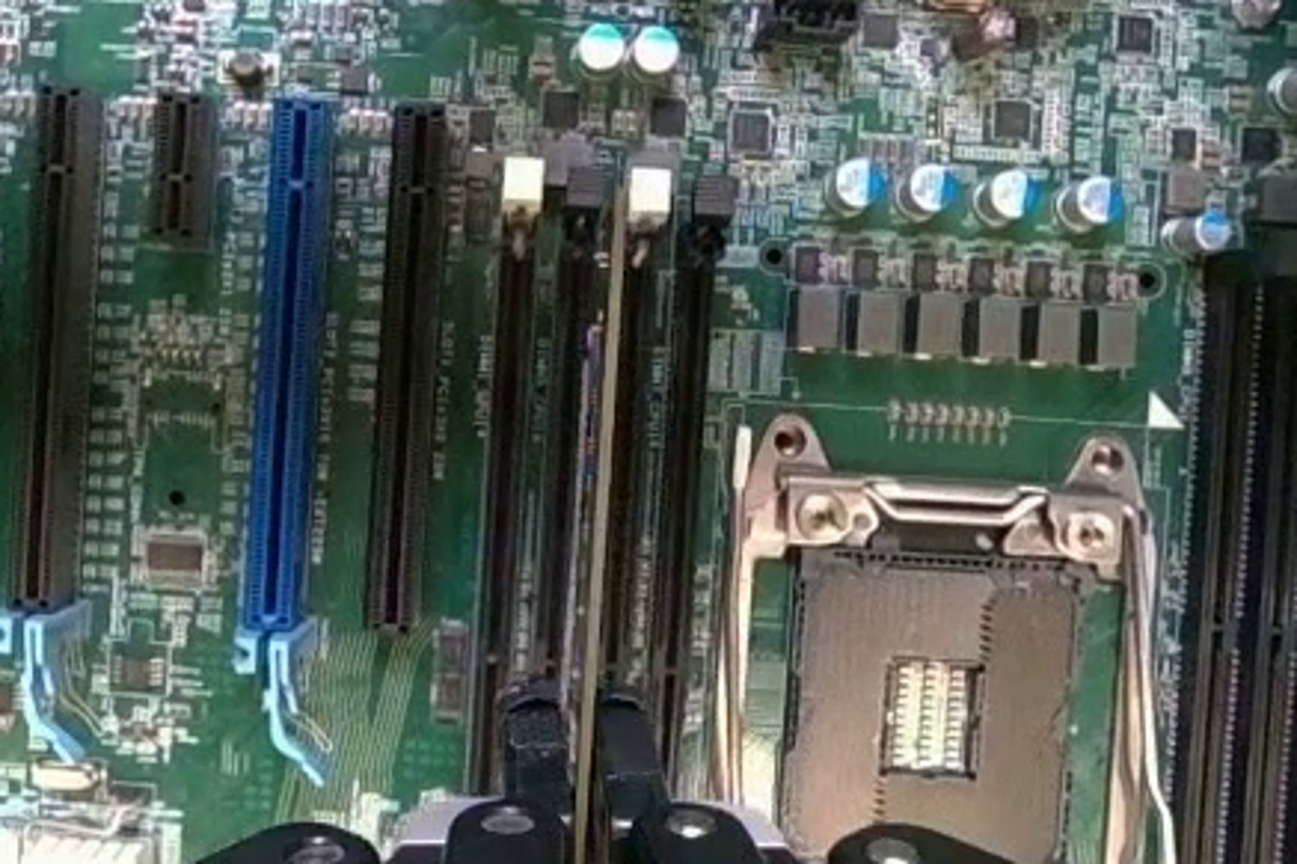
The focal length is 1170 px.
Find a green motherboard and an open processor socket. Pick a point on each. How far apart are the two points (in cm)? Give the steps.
Green motherboard: pixel (155, 449), depth: about 20.7 cm
Open processor socket: pixel (951, 702), depth: about 20.5 cm
Offset in the image plane: about 14.7 cm
Depth offset = 20.7 - 20.5 = 0.2 cm
Total distance = sqrt(offset in the image plane^2 + depth offset^2) = sqrt(14.7^2 + 0.2^2) = 14.7 cm
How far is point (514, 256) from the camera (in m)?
0.201
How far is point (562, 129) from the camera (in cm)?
20.6
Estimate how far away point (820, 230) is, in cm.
20.5
